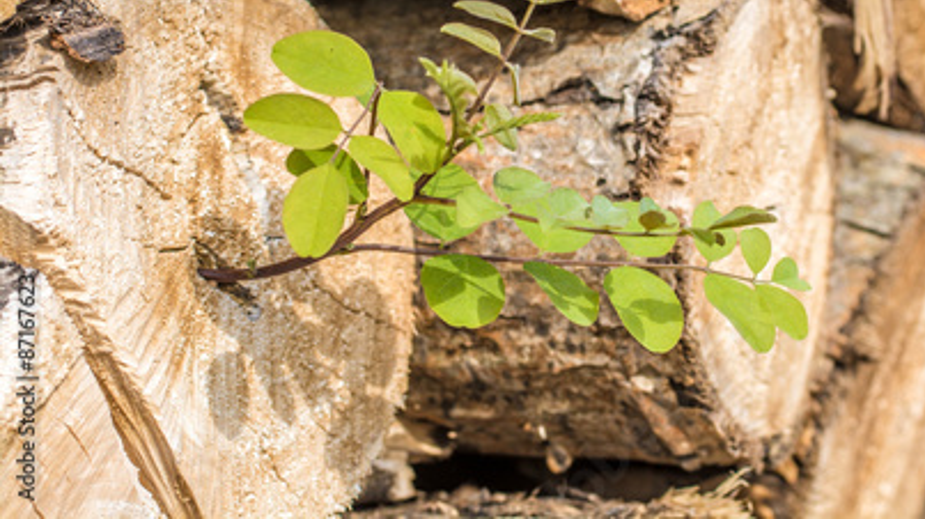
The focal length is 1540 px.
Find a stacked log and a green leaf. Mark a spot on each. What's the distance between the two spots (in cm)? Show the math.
Stacked log: at (673, 161), depth ≈ 55.4 cm
Green leaf: at (324, 63), depth ≈ 45.5 cm
Difference across the image ≈ 11.3 cm
Depth difference = 55.4 - 45.5 = 9.9 cm
Distance = sqrt(difference across the image^2 + depth difference^2) = sqrt(11.3^2 + 9.9^2) = 15.0 cm
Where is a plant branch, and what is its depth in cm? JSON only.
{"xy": [554, 262], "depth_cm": 48.4}
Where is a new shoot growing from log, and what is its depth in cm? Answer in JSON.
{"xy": [517, 189], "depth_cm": 46.2}
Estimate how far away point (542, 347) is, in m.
0.580
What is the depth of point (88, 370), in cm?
44.1
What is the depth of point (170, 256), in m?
0.463
